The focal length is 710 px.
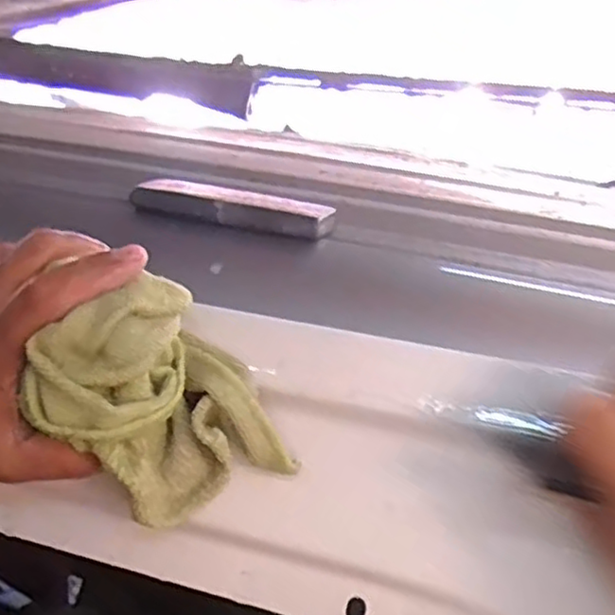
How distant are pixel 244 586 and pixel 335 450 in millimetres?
78

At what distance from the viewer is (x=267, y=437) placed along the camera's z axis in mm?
312

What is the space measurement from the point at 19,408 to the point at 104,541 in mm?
83

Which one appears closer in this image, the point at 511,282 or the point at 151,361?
the point at 151,361

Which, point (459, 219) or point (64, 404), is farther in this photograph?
point (459, 219)

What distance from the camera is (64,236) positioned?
330 millimetres

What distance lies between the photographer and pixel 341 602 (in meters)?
0.315

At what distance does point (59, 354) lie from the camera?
0.292 metres

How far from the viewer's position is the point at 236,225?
47.6 cm

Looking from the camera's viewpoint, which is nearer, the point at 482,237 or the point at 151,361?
the point at 151,361

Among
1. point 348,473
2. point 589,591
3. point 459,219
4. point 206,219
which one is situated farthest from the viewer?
point 459,219

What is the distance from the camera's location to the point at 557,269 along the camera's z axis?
1.624 ft

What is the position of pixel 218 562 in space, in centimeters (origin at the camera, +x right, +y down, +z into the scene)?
(-4.2, 11.9, 32.9)

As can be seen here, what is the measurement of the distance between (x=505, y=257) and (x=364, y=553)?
0.869 feet

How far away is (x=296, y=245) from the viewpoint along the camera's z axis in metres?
0.481

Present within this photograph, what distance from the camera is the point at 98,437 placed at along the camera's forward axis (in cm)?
28.7

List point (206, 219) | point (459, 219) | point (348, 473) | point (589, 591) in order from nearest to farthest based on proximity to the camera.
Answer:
point (589, 591) → point (348, 473) → point (206, 219) → point (459, 219)

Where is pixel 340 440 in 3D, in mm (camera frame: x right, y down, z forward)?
(15, 60, 318)

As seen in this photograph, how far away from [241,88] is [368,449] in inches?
88.24

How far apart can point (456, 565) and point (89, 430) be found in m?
0.165

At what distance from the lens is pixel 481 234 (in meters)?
0.518

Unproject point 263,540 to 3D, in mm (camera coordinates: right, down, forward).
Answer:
(-20, 108, 326)

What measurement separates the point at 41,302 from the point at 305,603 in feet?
0.581
